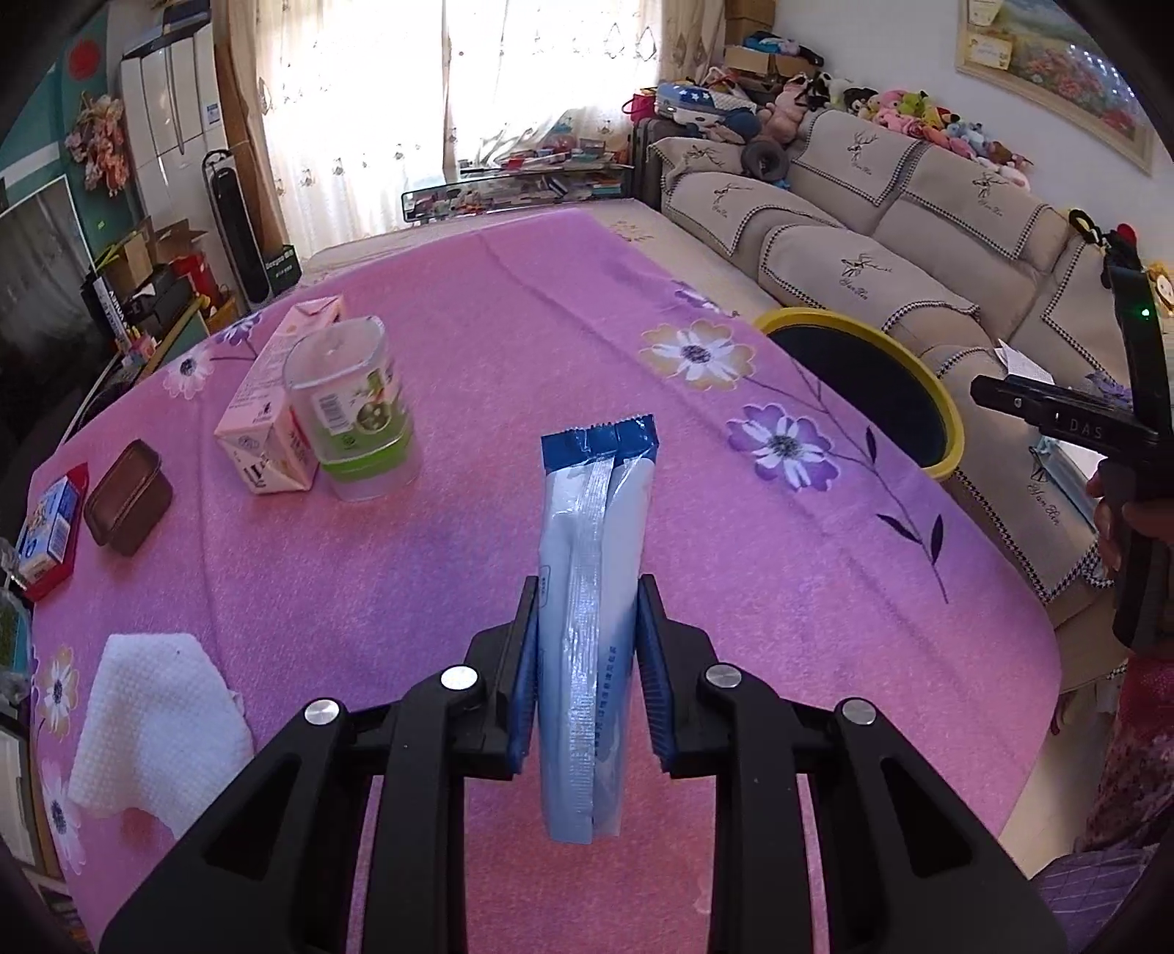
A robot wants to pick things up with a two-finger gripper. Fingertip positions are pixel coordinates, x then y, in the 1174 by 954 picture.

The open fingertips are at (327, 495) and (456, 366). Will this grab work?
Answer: No

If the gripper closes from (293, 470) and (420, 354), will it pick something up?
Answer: Yes

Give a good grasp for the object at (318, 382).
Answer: [[285, 432], [423, 377]]

